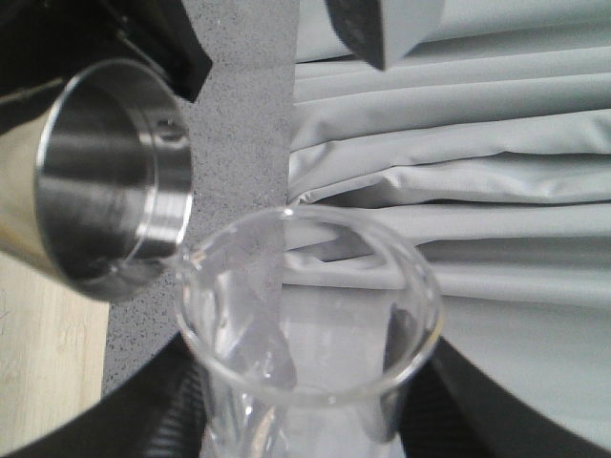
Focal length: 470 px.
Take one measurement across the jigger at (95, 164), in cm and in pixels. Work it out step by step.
Real size ~ 4.1 cm
Endpoints: (95, 63), (95, 298)
Apparent size = 298 - 63 = 235 px
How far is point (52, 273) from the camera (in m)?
0.08
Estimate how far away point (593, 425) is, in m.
0.48
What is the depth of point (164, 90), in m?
0.10
